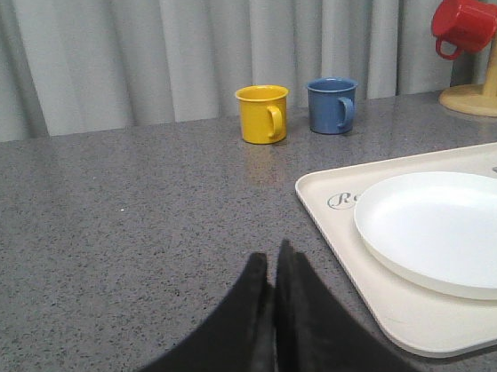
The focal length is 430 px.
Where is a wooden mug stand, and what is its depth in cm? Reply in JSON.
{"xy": [493, 99], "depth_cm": 72.5}
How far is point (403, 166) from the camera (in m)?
0.534
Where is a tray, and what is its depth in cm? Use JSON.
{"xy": [434, 324], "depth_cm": 30.9}
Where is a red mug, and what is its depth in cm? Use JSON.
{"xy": [466, 22], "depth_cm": 63.7}
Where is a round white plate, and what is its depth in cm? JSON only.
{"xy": [461, 234], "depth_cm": 40.1}
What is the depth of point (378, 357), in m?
0.070
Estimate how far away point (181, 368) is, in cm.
6.6
